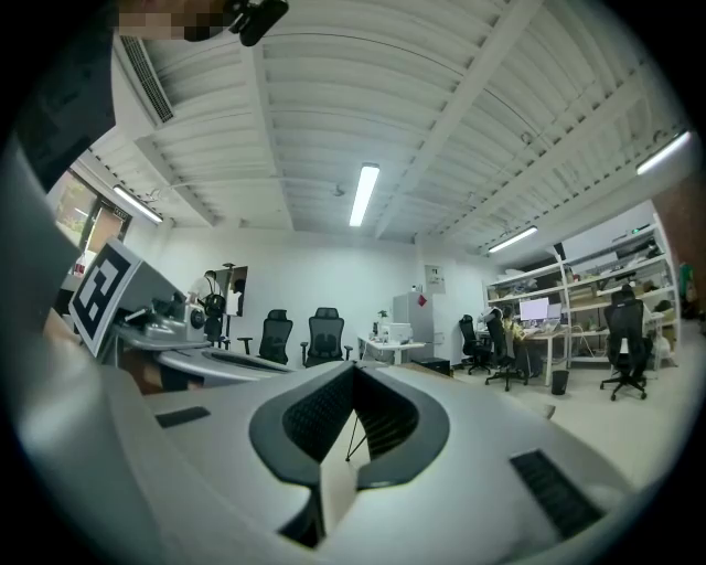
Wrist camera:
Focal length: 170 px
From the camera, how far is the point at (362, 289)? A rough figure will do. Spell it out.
two hundred ninety-nine centimetres
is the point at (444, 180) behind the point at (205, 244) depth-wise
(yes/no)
no
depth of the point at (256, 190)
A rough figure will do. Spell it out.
two hundred eighteen centimetres
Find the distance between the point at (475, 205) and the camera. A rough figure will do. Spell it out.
two hundred thirty centimetres
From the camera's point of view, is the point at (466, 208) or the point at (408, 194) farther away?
the point at (466, 208)
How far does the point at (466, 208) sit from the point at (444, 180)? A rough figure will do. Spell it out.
eighty-five centimetres
